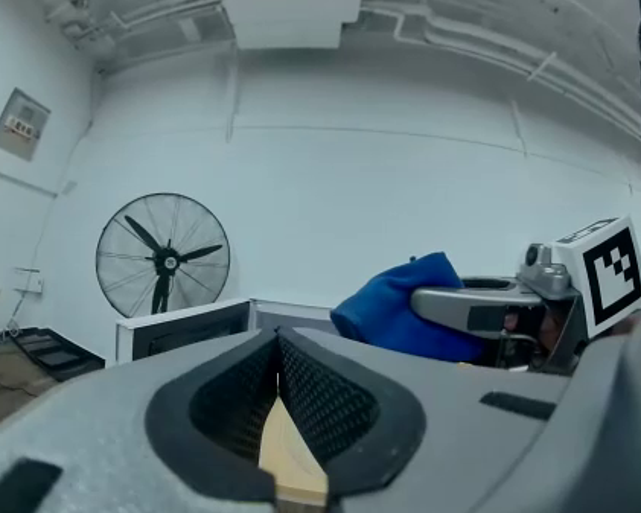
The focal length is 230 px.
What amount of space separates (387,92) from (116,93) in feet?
9.003

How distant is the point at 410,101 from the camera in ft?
5.244

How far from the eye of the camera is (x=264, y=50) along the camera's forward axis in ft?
5.085

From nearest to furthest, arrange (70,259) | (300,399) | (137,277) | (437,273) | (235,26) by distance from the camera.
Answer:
(300,399), (437,273), (137,277), (235,26), (70,259)

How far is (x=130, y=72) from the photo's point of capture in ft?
4.708

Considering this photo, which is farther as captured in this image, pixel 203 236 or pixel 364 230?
pixel 364 230

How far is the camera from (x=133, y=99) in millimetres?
1444

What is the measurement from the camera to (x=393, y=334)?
21.0 centimetres

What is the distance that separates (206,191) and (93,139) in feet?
5.133

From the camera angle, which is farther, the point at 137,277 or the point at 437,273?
the point at 137,277

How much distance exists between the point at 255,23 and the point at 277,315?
6.406 feet

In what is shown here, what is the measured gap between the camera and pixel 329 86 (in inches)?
61.82

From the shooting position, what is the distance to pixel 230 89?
4.885ft

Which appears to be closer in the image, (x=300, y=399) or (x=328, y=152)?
(x=300, y=399)

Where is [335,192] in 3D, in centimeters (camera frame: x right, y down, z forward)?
(11.1, -42.5, 152.3)

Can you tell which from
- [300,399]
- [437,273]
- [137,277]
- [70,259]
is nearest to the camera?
[300,399]

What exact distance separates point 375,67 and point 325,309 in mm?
2061

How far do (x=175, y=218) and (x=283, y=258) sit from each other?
71.4 cm

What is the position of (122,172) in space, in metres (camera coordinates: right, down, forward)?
(-1.678, -0.674, 1.419)

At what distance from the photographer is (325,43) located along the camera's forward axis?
1.372 metres

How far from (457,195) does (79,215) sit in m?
3.169

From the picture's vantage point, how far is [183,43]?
1389 mm

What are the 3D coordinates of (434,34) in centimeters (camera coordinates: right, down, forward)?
(93.5, -151.9, 117.2)
